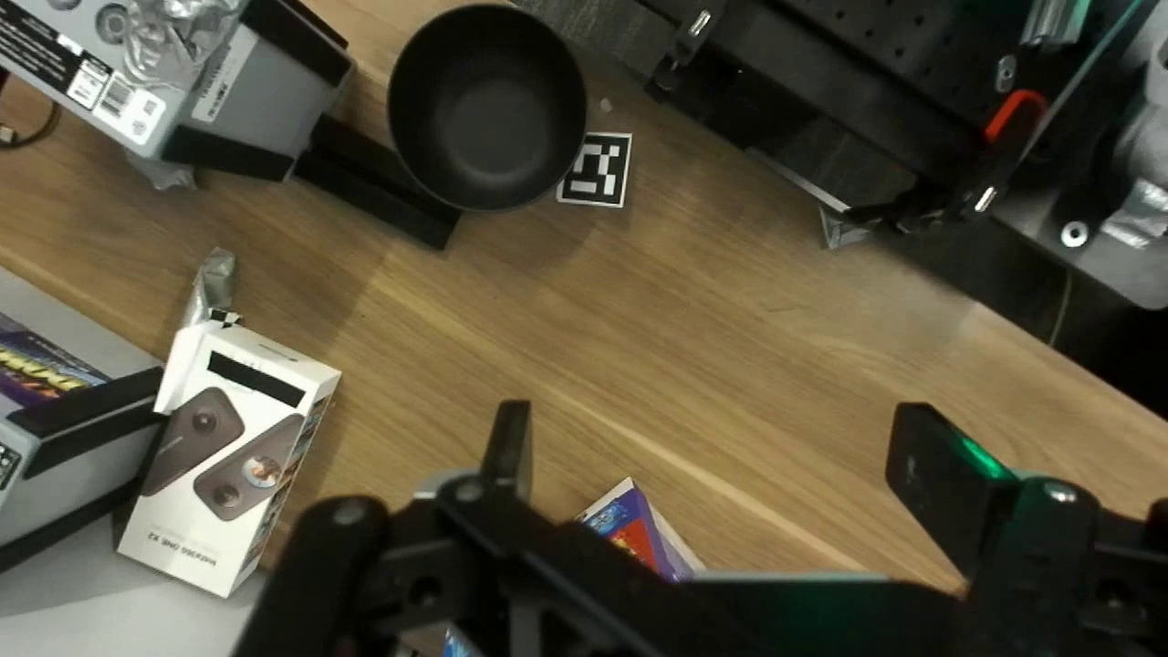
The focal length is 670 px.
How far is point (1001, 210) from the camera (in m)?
0.513
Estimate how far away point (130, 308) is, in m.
0.670
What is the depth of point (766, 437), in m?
0.673
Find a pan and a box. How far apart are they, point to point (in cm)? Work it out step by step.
Pan: at (488, 97), depth ≈ 62.6 cm
Box: at (245, 391), depth ≈ 61.7 cm
Gap across the image ≈ 35.4 cm
Depth gap = 62.6 - 61.7 = 0.9 cm
Distance = sqrt(gap across the image^2 + depth gap^2) = sqrt(35.4^2 + 0.9^2) = 35.4 cm
